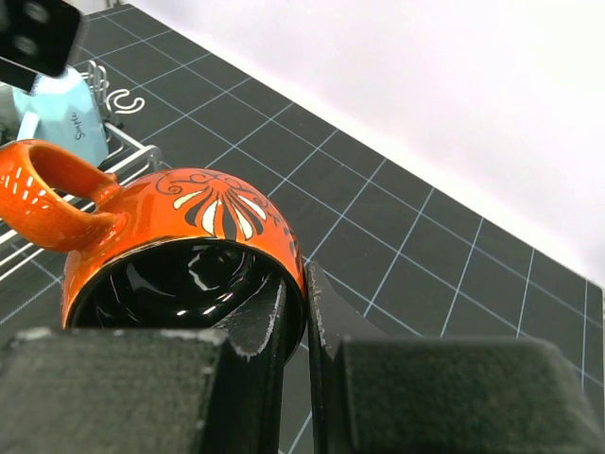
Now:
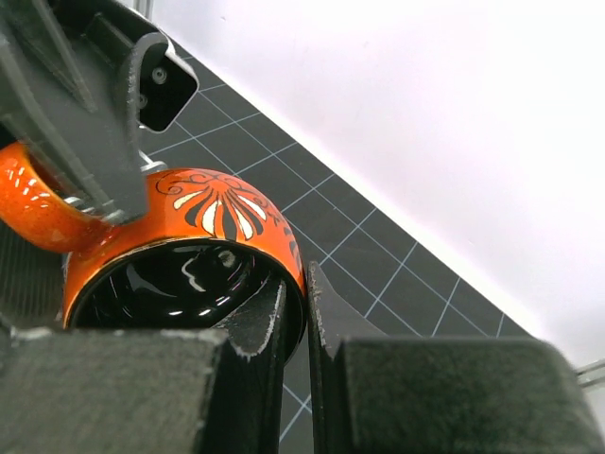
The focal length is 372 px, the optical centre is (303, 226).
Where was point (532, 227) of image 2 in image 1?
[556, 153]
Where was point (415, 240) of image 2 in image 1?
[431, 186]
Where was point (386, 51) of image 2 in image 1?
out of view
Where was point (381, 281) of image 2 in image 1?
[400, 233]
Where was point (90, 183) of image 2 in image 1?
moved
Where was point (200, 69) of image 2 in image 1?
[182, 41]
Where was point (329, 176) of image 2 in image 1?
[332, 133]
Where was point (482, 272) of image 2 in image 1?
[506, 209]
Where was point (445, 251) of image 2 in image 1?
[464, 192]
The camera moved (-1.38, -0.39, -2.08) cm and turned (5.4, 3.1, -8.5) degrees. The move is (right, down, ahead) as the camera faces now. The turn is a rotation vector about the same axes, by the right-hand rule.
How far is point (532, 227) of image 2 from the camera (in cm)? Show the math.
Same point in image 1: (556, 153)
Lens distortion: small
Without the rotation = (556, 153) rotated by (-5.4, -3.1, 8.5) degrees = (531, 225)
Parallax in y = 225 − 227 = -2 px, too small to triangulate
Depth by eye ≈ 61.9 cm
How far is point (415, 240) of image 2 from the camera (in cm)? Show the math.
Same point in image 1: (431, 186)
Lens distortion: small
Without the rotation = (431, 186) rotated by (-5.4, -3.1, 8.5) degrees = (410, 239)
Parallax in x = 410 − 415 = -5 px, too small to triangulate
Depth by eye ≈ 72.7 cm
